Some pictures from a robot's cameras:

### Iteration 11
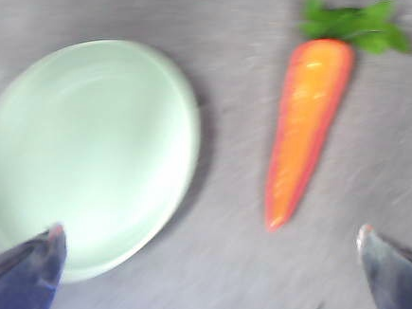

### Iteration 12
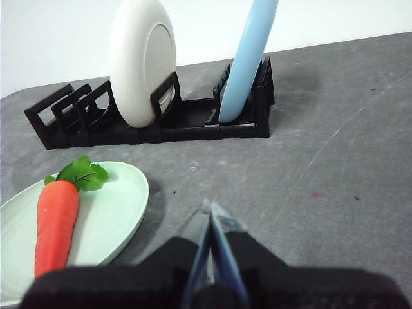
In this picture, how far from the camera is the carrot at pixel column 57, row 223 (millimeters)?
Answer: 296 millimetres
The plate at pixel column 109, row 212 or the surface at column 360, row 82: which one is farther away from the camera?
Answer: the surface at column 360, row 82
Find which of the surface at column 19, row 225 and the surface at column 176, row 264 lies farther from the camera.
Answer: the surface at column 19, row 225
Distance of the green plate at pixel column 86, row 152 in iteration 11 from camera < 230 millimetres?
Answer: no
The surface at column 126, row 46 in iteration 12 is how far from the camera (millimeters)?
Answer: 362 millimetres
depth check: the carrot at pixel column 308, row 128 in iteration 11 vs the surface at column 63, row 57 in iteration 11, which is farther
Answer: the surface at column 63, row 57 in iteration 11
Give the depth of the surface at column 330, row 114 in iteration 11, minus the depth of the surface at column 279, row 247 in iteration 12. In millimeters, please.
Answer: 55 millimetres
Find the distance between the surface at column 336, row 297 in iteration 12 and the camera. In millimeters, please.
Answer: 54 millimetres
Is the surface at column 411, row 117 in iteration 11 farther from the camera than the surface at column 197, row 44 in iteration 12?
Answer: no
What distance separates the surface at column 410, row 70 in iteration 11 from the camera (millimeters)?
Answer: 313 millimetres
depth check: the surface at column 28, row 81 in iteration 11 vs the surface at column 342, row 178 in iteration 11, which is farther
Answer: the surface at column 28, row 81 in iteration 11
